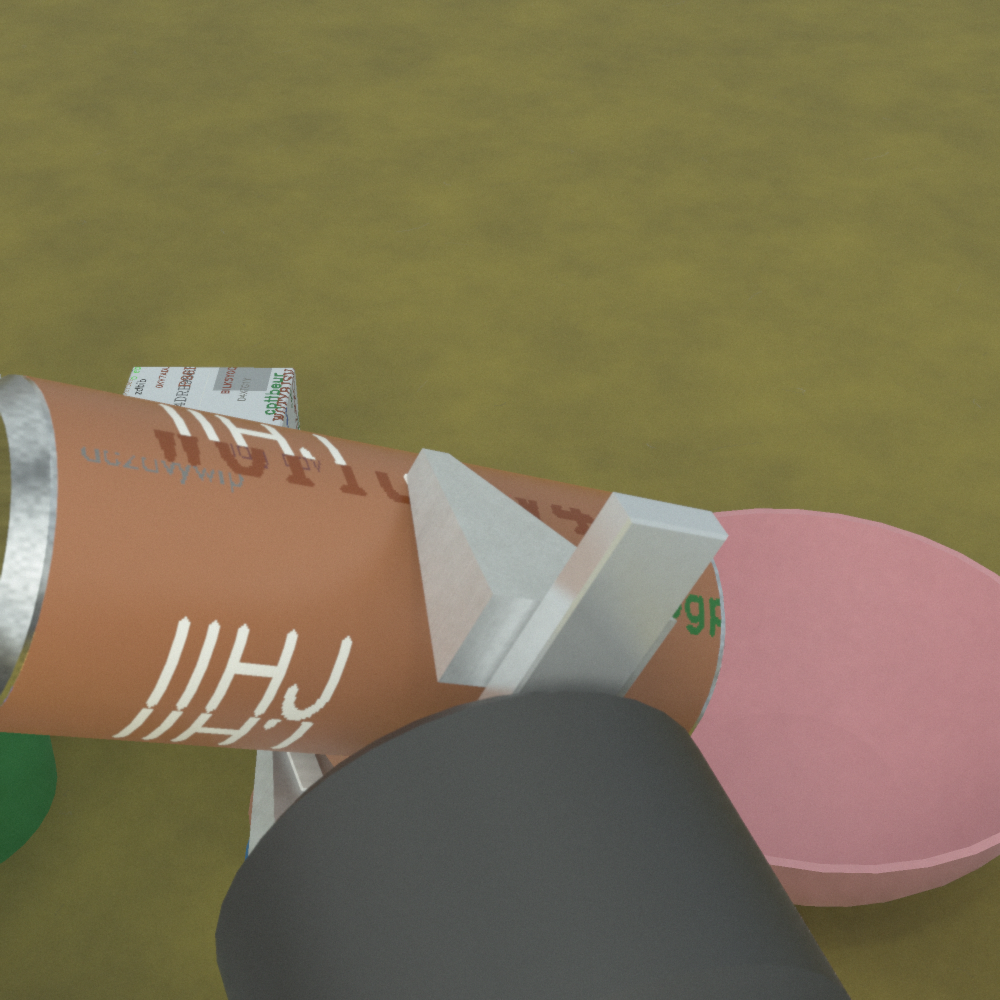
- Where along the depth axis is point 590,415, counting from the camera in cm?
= 74.4
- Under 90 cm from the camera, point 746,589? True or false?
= True
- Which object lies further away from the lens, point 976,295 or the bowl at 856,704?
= point 976,295
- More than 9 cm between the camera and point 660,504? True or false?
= True
